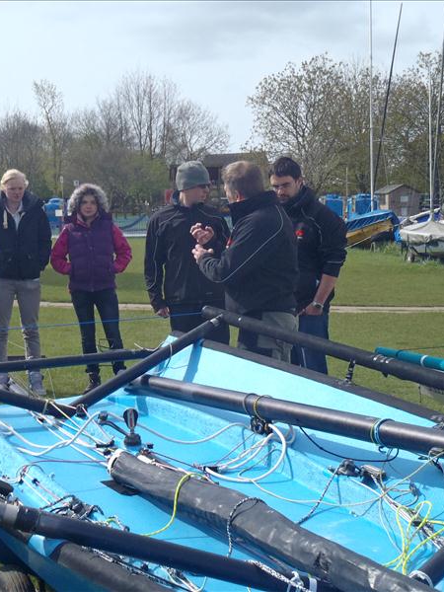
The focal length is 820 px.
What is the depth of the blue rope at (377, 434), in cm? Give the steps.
Edge pixels: (382, 418), (380, 447)
Real span ≈ 11.1 cm
Apparent span = √((382 − 380)² + (447 − 418)²) = 29 px
Distance = focal length × real span ÷ apparent span = 820 × 11.1 ÷ 29 = 313.9 cm
